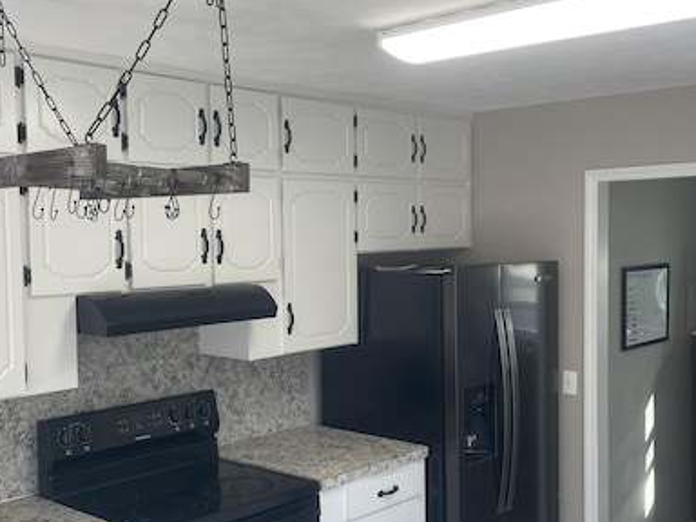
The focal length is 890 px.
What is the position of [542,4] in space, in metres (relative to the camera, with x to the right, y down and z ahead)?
(0.50, -0.66, 2.32)

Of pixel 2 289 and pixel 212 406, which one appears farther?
pixel 212 406

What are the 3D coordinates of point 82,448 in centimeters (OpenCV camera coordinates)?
(-94, 67, 310)

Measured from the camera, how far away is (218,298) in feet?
10.4

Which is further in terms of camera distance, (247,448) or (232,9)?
(247,448)

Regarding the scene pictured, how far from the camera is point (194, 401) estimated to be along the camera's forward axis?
3526mm

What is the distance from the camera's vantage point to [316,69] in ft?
10.8

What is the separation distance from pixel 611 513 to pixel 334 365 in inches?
65.1

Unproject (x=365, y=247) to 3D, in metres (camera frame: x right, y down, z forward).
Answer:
(0.07, -0.06, 3.97)

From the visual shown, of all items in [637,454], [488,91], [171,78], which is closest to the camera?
[171,78]

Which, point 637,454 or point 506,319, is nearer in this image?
point 506,319

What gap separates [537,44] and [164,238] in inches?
55.2

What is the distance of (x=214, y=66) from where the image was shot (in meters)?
3.15

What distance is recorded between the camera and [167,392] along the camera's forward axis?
3.50 meters

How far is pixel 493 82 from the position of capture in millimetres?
3639

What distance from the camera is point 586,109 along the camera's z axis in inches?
164

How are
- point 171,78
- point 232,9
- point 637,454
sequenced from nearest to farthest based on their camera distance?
point 232,9
point 171,78
point 637,454

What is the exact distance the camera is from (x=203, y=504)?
299cm

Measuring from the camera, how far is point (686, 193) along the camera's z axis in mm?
5188

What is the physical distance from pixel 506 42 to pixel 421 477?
6.26 feet

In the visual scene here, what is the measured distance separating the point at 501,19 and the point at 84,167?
1.39 metres

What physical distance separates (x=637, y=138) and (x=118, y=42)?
2363mm

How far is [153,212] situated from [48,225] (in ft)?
1.31
